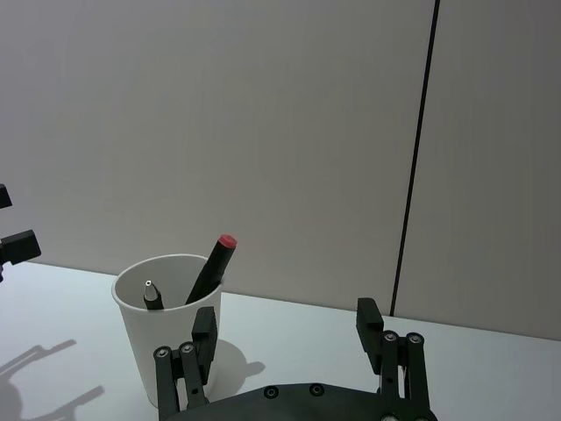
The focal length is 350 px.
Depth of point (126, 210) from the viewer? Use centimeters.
About 46 cm
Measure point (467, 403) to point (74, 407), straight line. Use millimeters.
About 346 mm
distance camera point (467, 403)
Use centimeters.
About 31 cm
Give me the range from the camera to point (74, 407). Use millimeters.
About 295 mm
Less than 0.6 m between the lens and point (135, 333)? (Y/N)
Y
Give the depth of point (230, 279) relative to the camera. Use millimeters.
About 455 mm
